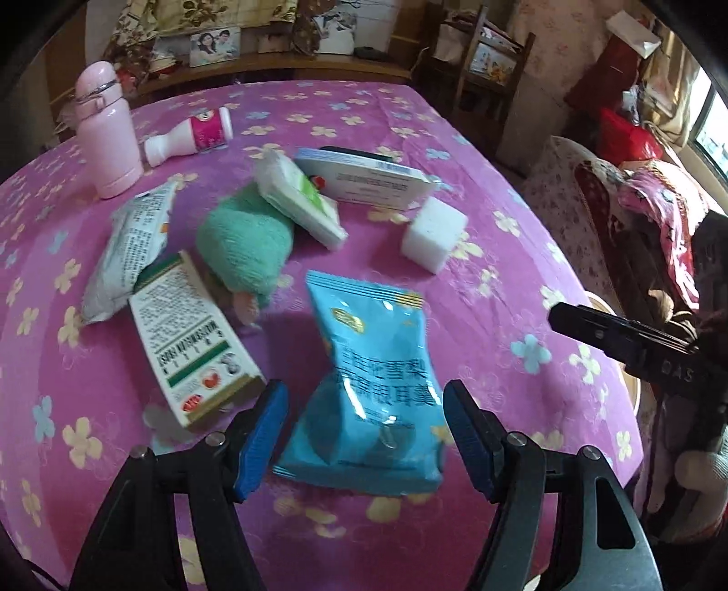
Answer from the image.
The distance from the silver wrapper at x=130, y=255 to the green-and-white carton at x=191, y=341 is 8.2 cm.
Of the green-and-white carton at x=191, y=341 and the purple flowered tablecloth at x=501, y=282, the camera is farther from the purple flowered tablecloth.
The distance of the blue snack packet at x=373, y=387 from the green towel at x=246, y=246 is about 9.8 cm.
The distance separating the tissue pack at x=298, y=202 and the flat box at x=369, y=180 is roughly 8.1 cm.
